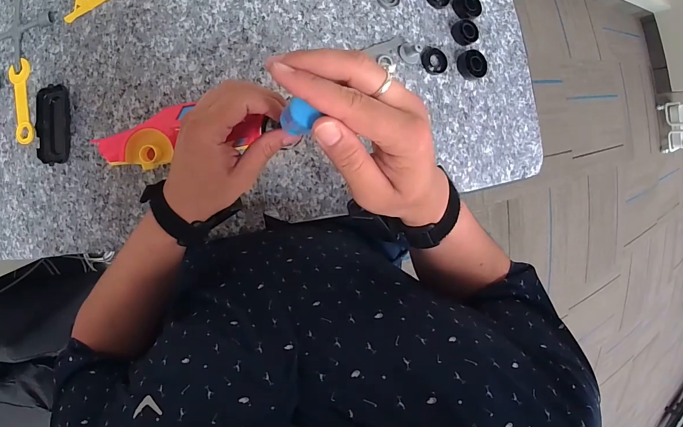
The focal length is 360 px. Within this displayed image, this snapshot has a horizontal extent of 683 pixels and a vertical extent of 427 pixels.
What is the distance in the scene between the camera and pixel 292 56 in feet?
0.68

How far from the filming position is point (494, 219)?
136.1cm

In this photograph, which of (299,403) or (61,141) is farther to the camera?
(61,141)

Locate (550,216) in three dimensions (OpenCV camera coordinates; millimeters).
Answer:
(972, 42, 1440)

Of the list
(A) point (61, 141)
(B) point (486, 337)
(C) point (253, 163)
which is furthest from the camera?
(A) point (61, 141)

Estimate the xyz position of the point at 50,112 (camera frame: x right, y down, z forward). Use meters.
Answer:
(-0.402, -0.132, 0.357)

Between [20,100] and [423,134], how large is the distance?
537mm

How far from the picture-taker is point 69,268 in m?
0.92

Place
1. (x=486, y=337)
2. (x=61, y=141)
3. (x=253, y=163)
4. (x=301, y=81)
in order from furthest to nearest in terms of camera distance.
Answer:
(x=61, y=141) > (x=253, y=163) > (x=486, y=337) > (x=301, y=81)

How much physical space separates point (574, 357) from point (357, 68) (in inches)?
12.09

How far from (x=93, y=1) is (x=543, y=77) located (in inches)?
64.33

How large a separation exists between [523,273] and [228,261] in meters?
0.36

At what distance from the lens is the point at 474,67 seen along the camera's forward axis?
49.4 cm

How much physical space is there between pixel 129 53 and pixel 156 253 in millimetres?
289

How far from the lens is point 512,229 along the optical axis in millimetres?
1395

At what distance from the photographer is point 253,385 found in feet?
0.72

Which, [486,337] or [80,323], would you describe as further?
[80,323]

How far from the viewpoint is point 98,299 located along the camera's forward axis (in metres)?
0.30

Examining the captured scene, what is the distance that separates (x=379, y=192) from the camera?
0.23 m

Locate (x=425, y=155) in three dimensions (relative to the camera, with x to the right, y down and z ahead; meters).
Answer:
(0.056, -0.036, 0.227)

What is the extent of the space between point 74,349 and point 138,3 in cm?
46.2

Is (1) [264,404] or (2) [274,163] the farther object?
(2) [274,163]

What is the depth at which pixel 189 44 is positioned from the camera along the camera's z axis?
40.2 centimetres
